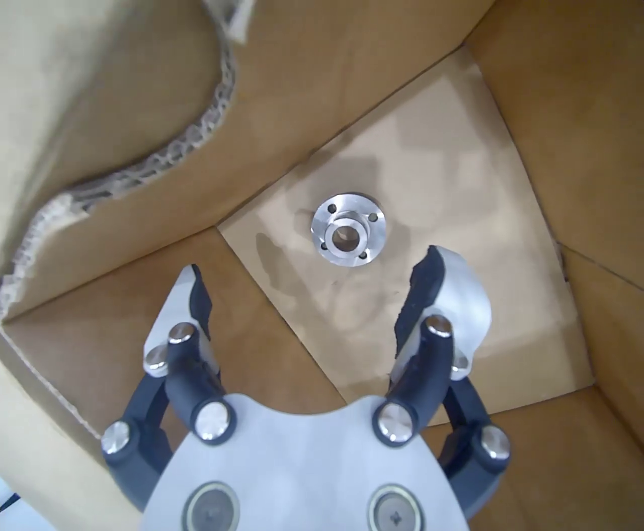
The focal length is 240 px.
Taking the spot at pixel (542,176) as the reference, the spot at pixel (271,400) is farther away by 1.8 in.
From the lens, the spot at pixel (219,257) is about 7.9 in away.
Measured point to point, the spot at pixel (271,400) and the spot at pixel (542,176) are 9.3 in apart.
